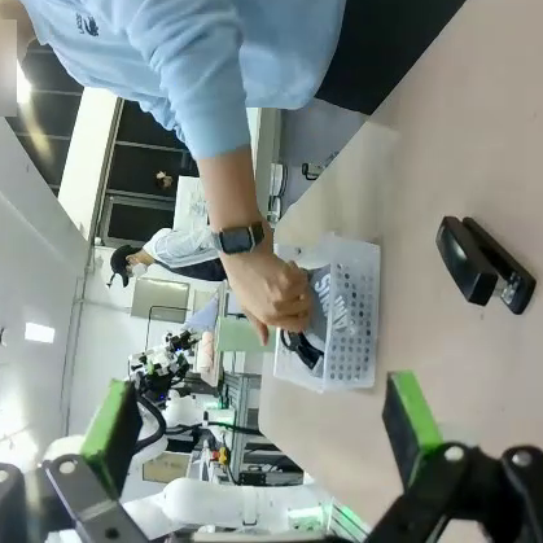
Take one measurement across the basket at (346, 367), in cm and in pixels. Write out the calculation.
True size ≈ 20.4 cm
Edge pixels: (325, 390), (328, 235)
Size in the image = √((328 − 325)² + (390 − 235)²) = 155 px
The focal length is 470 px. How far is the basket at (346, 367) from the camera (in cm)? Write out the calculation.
Distance = focal length × true size ÷ size in the image = 470 × 20.4 ÷ 155 = 61.9 cm
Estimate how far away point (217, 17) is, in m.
0.52
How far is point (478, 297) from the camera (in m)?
0.32
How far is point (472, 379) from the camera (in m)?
0.38
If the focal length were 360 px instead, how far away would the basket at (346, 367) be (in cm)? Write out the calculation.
Distance = focal length × true size ÷ size in the image = 360 × 20.4 ÷ 155 = 47.4 cm
